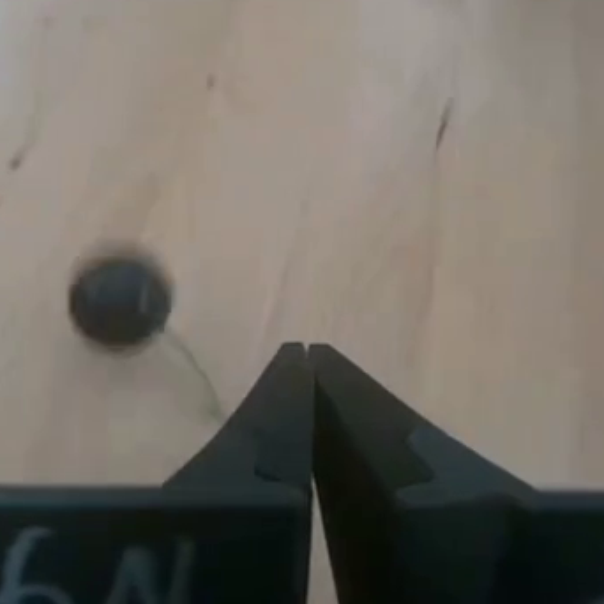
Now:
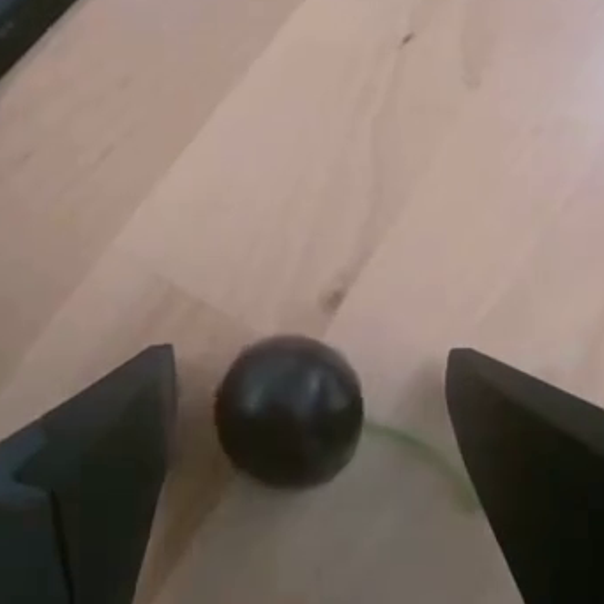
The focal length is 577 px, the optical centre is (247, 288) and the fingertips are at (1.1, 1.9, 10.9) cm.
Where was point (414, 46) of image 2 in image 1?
[52, 24]
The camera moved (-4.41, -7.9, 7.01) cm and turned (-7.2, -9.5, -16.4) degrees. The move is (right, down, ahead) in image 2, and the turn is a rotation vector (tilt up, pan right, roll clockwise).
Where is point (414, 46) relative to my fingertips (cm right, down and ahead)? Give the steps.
Same point in image 1: (52, 24)
Lens distortion: small
Corrected for the turn = (52, 24) rotated by (7.2, 9.5, 16.4) degrees = (237, -92)
Parallax in x = 237 - 414 = -177 px
Pixels from centre = 237 - 247 = -10 px
Depth = (focal length * move right - pixels from centre * move ahead) / parallax = (577 * (-4.41) - (-10) * 7.01) / (-177) = (-2544.57 - (-70.1)) / (-177) = -2474.47 / (-177) = 14.0 cm
Right of the camera = (x - centre x) * depth / focal length = (414 - 247) * 14.0 / 577 = 4.1 cm
Down from the camera = (y - centre y) * depth / focal length = (46 - 288) * 14.0 / 577 = -5.9 cm
Offset = (right, down, depth) - fingertips = (4.1, -5.9, 14.0) - (1.1, 1.9, 10.9) = (3.0, -7.8, 3.1) cm
Between the fingers? no
